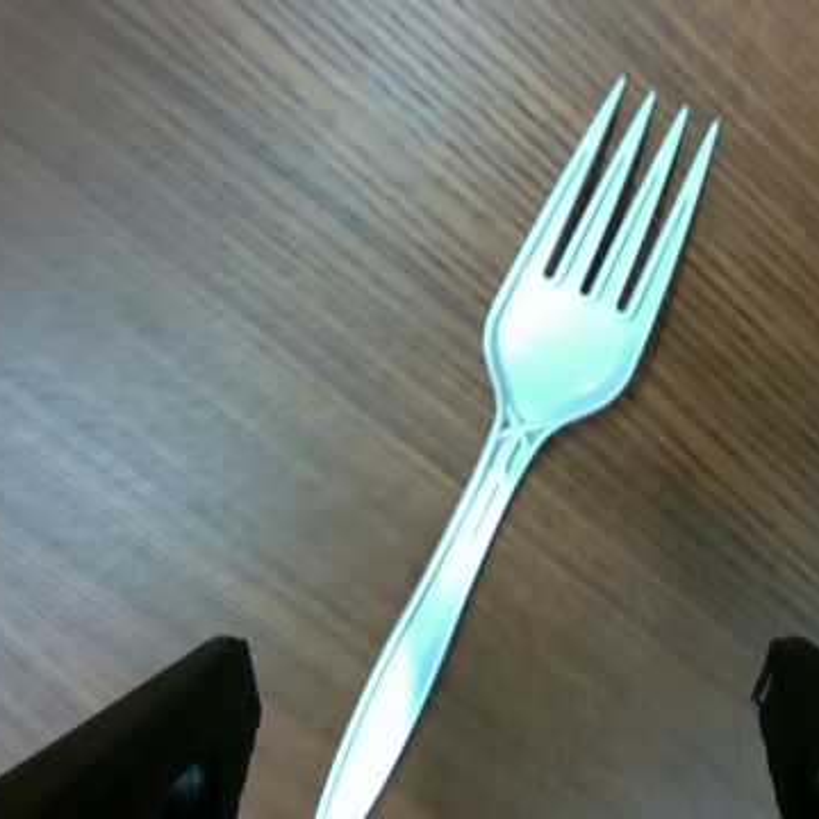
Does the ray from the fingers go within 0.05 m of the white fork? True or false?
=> true
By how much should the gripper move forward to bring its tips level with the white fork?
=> ~0.054 m
